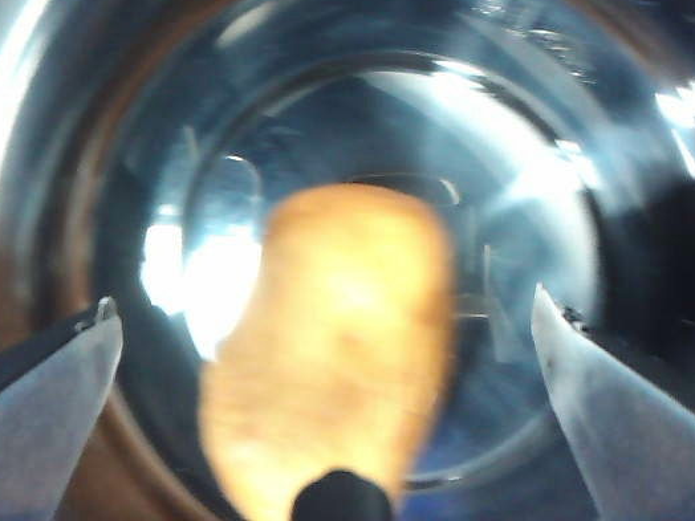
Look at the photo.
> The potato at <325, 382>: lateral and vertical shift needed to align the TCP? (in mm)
Left: 1 mm / down: 7 mm
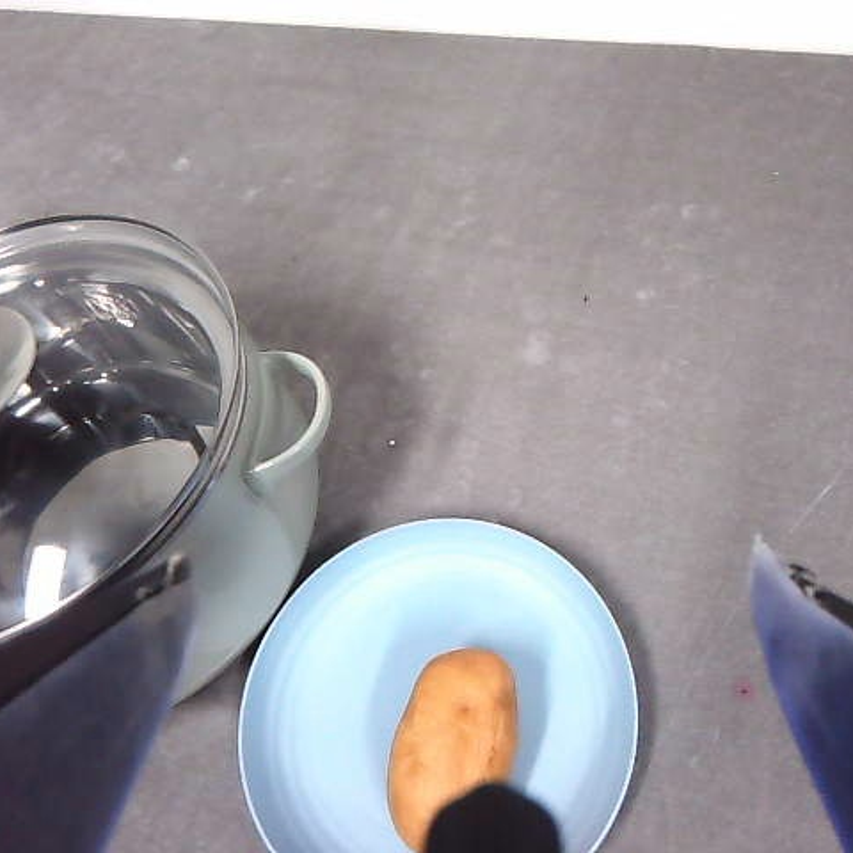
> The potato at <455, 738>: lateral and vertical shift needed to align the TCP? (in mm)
Left: 10 mm / down: 190 mm
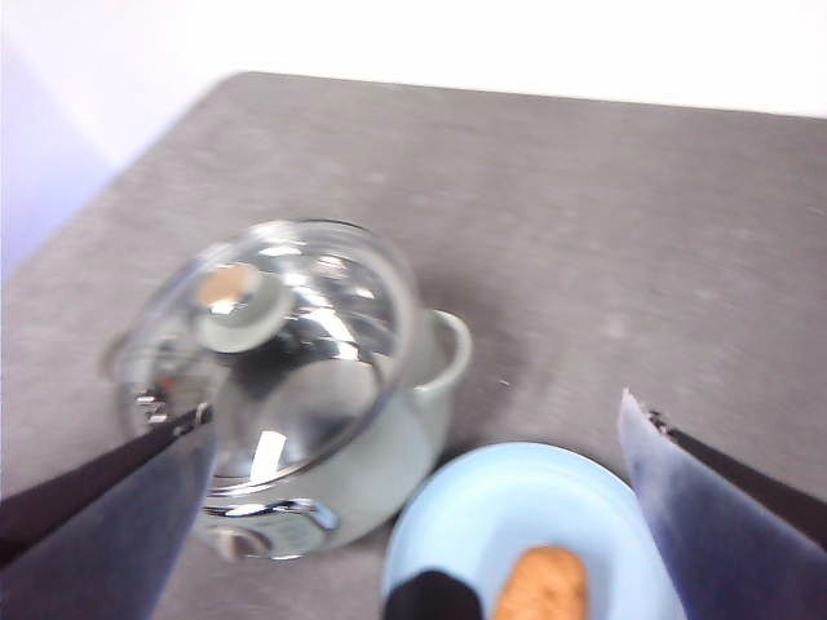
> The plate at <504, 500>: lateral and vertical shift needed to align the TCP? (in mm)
Right: 63 mm / down: 229 mm
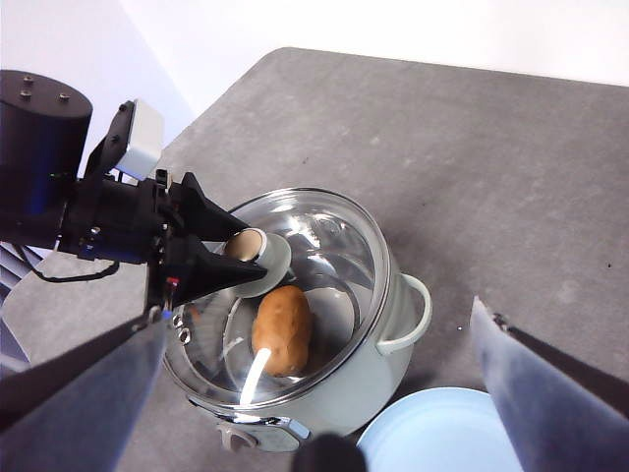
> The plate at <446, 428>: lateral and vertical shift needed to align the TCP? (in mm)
Right: 118 mm / down: 250 mm
